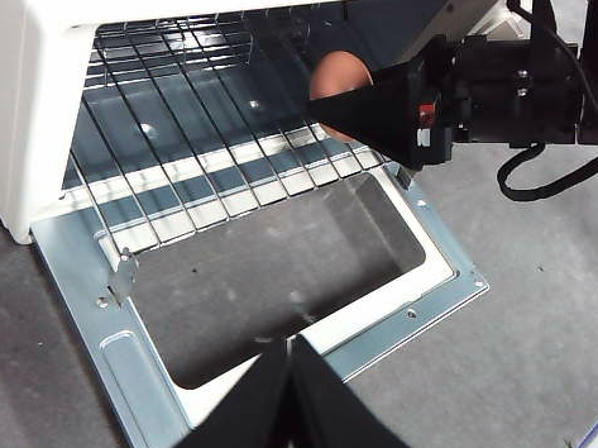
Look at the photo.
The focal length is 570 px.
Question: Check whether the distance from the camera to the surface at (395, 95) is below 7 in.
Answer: no

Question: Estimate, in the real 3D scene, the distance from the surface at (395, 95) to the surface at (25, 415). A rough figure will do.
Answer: 11 in

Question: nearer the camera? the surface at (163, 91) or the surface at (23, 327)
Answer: the surface at (23, 327)

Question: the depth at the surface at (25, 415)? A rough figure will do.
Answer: 12 in

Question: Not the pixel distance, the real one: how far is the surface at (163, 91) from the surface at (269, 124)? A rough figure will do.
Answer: 4 in

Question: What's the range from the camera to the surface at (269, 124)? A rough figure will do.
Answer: 19 in

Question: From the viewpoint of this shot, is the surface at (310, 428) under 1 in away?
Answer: no

